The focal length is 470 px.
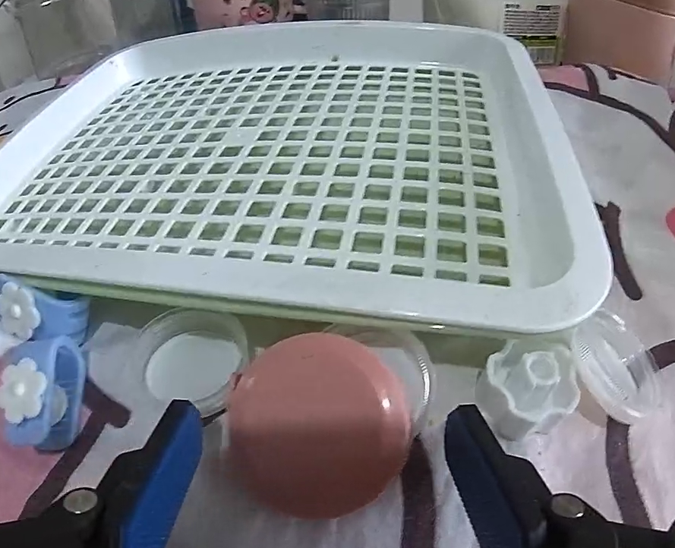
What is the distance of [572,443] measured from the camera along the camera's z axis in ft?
0.407

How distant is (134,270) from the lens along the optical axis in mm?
136

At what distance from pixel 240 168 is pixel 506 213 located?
4.91 inches

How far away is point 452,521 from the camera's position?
111 millimetres

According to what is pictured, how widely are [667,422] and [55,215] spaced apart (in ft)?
0.920

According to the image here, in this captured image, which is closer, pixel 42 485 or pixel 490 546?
pixel 490 546

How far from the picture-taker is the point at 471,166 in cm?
20.7

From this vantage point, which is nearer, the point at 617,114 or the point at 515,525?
the point at 515,525

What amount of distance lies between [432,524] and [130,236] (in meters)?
0.162

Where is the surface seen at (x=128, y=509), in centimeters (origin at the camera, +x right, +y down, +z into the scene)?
(-3.7, 4.2, 7.0)

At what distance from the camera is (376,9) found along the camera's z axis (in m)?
0.344

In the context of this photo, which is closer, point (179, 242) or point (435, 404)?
point (435, 404)

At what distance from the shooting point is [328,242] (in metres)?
0.178

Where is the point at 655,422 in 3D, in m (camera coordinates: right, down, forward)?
(0.107, 0.048, 0.124)

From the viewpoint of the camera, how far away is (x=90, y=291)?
0.142 m

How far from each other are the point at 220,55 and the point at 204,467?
0.299 metres

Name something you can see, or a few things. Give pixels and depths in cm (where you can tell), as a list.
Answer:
- clear cup (618, 375)
- pink round lid (322, 436): 10.9 cm
- white slotted tray (584, 265): 12.9 cm
- white knob-shaped cap (531, 390): 12.1 cm
- pink canister (626, 7): 24.1 cm

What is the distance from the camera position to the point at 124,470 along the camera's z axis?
0.081 metres
